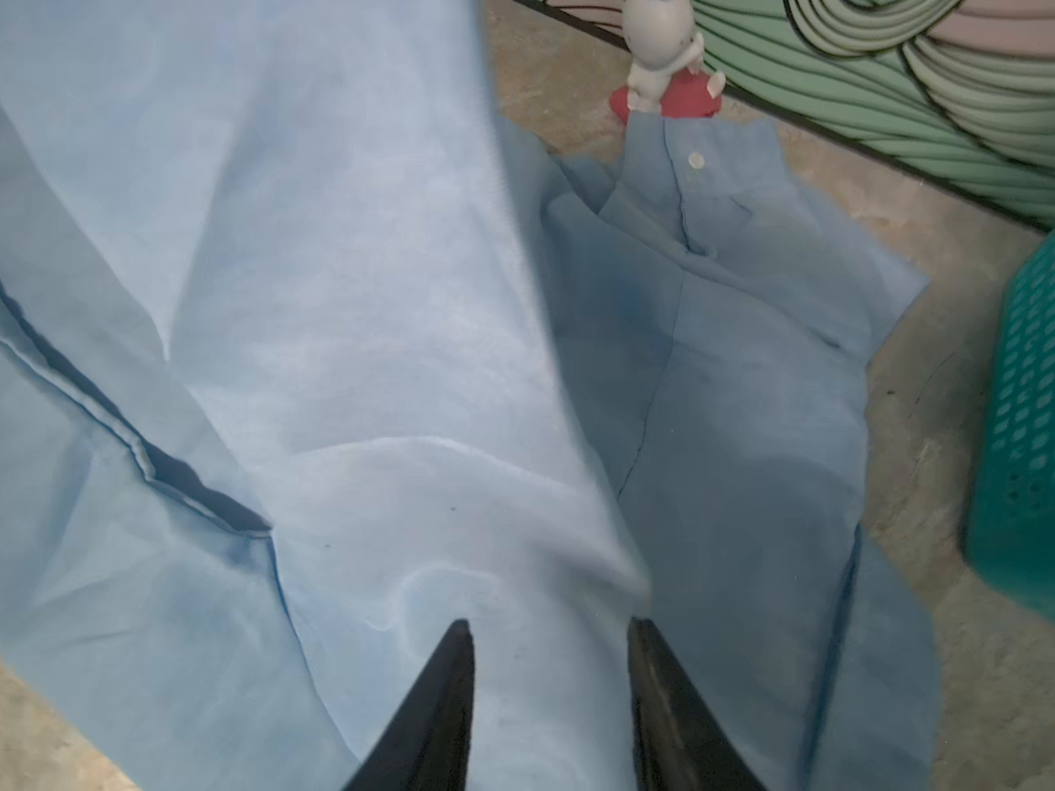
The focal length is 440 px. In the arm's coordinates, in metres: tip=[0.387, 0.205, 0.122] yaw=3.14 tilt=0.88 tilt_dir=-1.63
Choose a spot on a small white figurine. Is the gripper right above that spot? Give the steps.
Small white figurine: at (659, 38)
Going straight down, the gripper lands at: (525, 619)
Gap right in the picture ≈ 0.068 m
Gap up in the picture ≈ 0.275 m
Picture right, in the arm's axes = (cos(yaw), sin(yaw)) = (cos(3.14), sin(3.14)) = (-1.000, 0.002)
Picture up, in the arm's axes = (-sin(yaw), cos(yaw)) = (-0.002, -1.000)
Move = gap right * picture right + gap up * picture up = 0.068 * (-1.000, 0.002) + 0.275 * (-0.002, -1.000) = (-0.069, -0.275) m
Target = tip + move = (0.387, 0.205) + (-0.069, -0.275) = (0.318, -0.070) m
Length of the move = sqrt((-0.069)^2 + (-0.275)^2) = 0.284 m
Lined up (within 0.02 m)? 0.284 >= 0.02, so no
